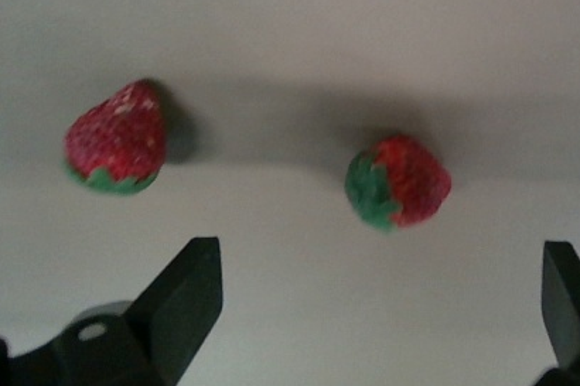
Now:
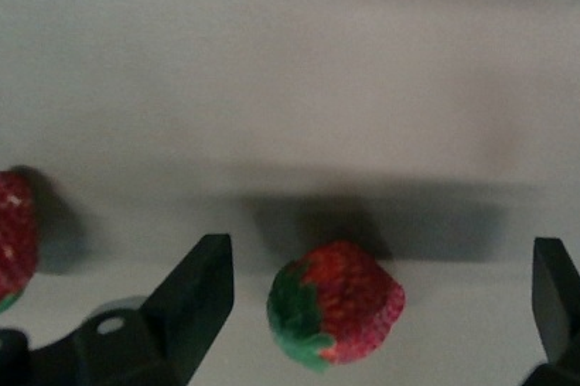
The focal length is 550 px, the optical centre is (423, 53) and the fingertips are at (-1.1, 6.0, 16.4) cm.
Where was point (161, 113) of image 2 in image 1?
[258, 34]
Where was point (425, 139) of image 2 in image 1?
[468, 52]
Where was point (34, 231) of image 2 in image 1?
[163, 127]
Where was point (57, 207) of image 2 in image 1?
[177, 109]
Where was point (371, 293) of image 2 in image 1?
[427, 174]
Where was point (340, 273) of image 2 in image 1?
[403, 157]
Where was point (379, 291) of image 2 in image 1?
[433, 174]
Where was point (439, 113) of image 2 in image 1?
[479, 30]
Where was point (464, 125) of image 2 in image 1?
[500, 40]
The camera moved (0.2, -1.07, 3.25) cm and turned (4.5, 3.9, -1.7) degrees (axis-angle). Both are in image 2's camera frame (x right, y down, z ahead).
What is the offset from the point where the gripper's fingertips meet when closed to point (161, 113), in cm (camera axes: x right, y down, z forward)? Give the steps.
Match in image 1: (258, 34)
Lens distortion: small
Without the rotation = (258, 34) rotated by (-4.5, -3.9, 1.7) degrees = (216, 72)
Shift in x = 216 − 161 = 55 px
Pixels from centre = 216 − 423 = -207 px
Depth = (focal length × move right − pixels from centre × move ahead) ÷ shift = (550 × 0.2 − (-207) × 3.25) ÷ 55 = (110 − (-672.75)) ÷ 55 = 782.75 ÷ 55 = 14.2 cm
Right of the camera = (x − centre x) × depth ÷ focal length = (161 − 423) × 14.2 ÷ 550 = -6.8 cm
Down from the camera = (y − centre y) × depth ÷ focal length = (113 − 53) × 14.2 ÷ 550 = 1.5 cm
Offset = (right, down, depth) − fingertips = (-6.8, 1.5, 14.2) − (-1.1, 6.0, 16.4) = (-5.7, -4.5, -2.2) cm
Between the fingers? no
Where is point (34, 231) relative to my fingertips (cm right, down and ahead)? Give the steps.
Match in image 1: (163, 127)
Lens distortion: small
Without the rotation = (163, 127) rotated by (-4.5, -3.9, 1.7) degrees = (109, 166)
Shift in x = 109 − 34 = 75 px
Pixels from centre = 109 − 423 = -314 px
Depth = (focal length × move right − pixels from centre × move ahead) ÷ shift = (550 × 0.2 − (-314) × 3.25) ÷ 75 = (110 − (-1020.5)) ÷ 75 = 1130.5 ÷ 75 = 15.1 cm
Right of the camera ≈ -10.8 cm
Down from the camera ≈ 5.0 cm
Offset = (right, down, depth) − fingertips = (-10.8, 5.0, 15.1) − (-1.1, 6.0, 16.4) = (-9.7, -1.0, -1.3) cm
Between the fingers? no
